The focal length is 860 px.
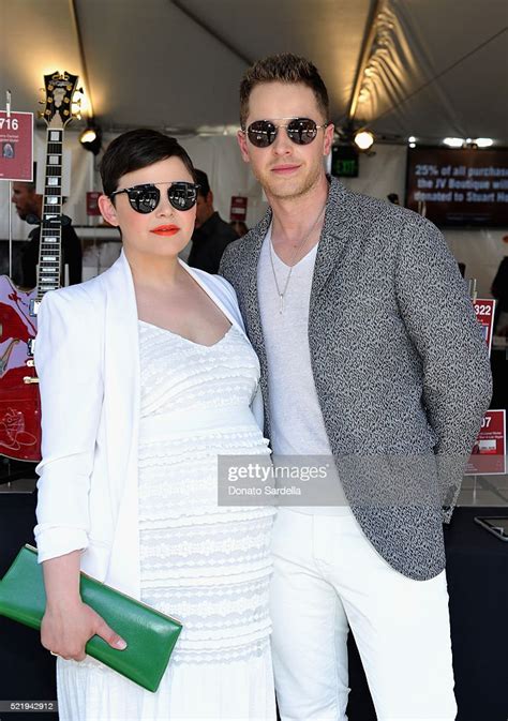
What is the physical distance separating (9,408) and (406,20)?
4.74 m

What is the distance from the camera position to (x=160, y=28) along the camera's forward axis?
265 inches

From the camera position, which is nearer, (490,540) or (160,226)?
(160,226)

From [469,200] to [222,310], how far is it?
24.3ft

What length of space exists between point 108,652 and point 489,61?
6.38 m

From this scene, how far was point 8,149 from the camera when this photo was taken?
9.00 ft

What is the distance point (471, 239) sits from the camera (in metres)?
8.83

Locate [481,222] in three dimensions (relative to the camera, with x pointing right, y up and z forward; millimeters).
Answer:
(2313, 1404, 8719)

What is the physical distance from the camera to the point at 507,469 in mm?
2760

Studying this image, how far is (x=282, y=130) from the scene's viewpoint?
1.80m

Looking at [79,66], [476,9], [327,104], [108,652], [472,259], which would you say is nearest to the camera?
[108,652]

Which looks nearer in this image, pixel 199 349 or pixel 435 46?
pixel 199 349

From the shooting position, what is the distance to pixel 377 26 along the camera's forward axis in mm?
6383

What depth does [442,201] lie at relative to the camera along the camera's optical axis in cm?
881

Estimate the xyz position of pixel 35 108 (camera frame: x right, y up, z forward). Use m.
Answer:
(-1.83, 2.12, 7.21)

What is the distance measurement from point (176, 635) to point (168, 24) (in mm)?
6006

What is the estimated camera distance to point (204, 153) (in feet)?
27.0

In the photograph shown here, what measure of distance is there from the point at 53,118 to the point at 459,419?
1.80 metres

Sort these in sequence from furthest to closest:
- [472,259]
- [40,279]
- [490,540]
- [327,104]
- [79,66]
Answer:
[472,259] > [79,66] > [40,279] > [490,540] > [327,104]

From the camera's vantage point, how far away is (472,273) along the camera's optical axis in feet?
29.2

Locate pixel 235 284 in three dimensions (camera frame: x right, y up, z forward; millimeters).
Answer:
(-43, 176, 1985)

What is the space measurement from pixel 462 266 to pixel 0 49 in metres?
4.34

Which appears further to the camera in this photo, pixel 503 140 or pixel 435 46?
pixel 503 140
